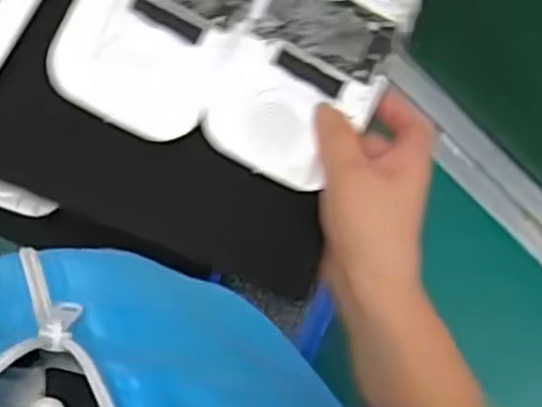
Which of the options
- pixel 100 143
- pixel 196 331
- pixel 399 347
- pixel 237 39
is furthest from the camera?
pixel 100 143

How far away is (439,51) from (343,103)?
2.424ft

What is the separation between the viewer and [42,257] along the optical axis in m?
0.351

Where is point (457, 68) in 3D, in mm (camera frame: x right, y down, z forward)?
(284, -207, 1175)

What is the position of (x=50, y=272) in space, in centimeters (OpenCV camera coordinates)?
(-10.1, 3.2, 33.3)

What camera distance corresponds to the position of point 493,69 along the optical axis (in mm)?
1132

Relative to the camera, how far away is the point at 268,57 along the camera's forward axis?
50.0cm

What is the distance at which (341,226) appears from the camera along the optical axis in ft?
1.493

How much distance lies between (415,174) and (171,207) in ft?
0.754

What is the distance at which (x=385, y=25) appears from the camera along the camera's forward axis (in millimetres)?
531

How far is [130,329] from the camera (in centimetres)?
27.5

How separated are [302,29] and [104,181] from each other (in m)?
0.199

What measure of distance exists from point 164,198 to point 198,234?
0.140 feet

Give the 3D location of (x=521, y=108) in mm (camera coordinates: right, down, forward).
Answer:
(353, -134, 1091)

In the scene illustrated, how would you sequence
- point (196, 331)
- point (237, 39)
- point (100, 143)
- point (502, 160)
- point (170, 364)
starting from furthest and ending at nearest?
point (502, 160), point (100, 143), point (237, 39), point (196, 331), point (170, 364)

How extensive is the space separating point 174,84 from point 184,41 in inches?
1.29

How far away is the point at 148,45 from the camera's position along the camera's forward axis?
471 mm

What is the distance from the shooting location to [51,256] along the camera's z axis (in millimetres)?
352

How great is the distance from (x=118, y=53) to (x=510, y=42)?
0.803 meters

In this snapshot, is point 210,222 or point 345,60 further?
point 210,222

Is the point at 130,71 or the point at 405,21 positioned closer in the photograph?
the point at 130,71

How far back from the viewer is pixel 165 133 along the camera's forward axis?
0.461m

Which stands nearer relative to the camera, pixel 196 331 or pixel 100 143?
pixel 196 331
